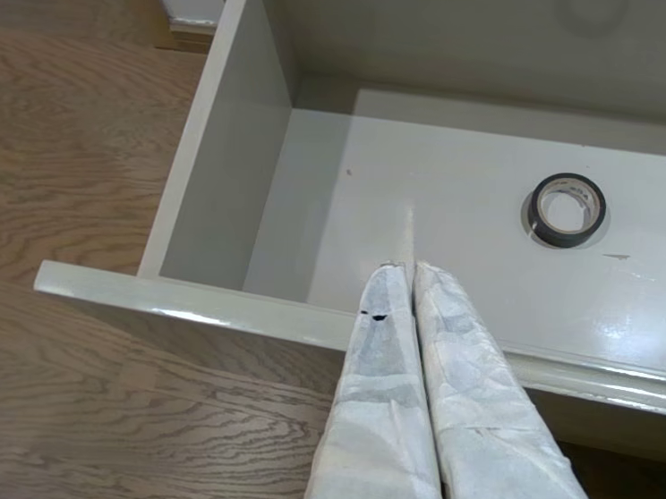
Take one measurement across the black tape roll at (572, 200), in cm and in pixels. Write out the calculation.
Actual size ≈ 7.0 cm
Opposite edges: (537, 236), (593, 181)
Size in the image = √((593 − 537)² + (236 − 181)²) = 78 px
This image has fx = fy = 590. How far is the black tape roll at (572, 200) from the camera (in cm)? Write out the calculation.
Distance = focal length × actual size ÷ size in the image = 590 × 7.0 ÷ 78 = 52.9 cm
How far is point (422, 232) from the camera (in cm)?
52.9
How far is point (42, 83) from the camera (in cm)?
112.2
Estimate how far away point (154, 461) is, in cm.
88.7
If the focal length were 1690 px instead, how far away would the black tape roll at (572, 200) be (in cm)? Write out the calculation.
Distance = focal length × actual size ÷ size in the image = 1690 × 7.0 ÷ 78 = 151.7 cm
